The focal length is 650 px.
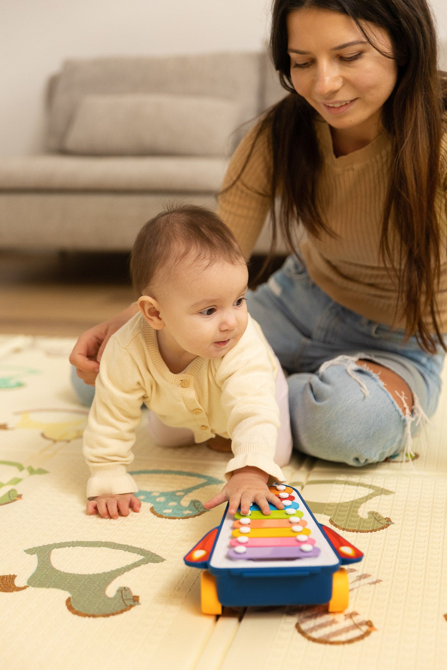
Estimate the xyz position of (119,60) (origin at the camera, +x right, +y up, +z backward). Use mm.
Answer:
(-441, 1163, -2746)

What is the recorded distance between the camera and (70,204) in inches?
88.0

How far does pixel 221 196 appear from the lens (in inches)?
42.4

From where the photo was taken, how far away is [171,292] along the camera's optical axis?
728 mm

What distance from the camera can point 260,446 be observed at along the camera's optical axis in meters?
0.72

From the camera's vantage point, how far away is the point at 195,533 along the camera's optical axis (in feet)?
2.41

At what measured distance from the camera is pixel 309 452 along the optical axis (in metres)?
0.93

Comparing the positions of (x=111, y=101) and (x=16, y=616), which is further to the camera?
(x=111, y=101)

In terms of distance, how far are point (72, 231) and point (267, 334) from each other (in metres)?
1.32

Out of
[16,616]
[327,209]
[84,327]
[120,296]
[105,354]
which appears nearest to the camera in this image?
[16,616]

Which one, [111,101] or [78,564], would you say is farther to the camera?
[111,101]

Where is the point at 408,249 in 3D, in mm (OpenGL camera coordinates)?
(256, 118, -898)

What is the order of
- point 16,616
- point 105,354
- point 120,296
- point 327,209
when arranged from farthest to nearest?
point 120,296 > point 327,209 > point 105,354 > point 16,616

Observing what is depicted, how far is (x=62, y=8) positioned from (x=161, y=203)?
1397 mm

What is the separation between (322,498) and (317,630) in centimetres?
26

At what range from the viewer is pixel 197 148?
97.0 inches

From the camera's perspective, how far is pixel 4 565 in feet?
2.22

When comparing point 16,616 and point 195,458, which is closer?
point 16,616

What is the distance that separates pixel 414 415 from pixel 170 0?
2.54m

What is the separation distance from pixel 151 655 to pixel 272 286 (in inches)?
29.9

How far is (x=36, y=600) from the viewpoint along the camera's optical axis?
615 mm

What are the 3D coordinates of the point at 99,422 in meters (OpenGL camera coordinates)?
(-0.16, -0.11, -0.81)

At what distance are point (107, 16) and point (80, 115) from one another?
0.63 metres
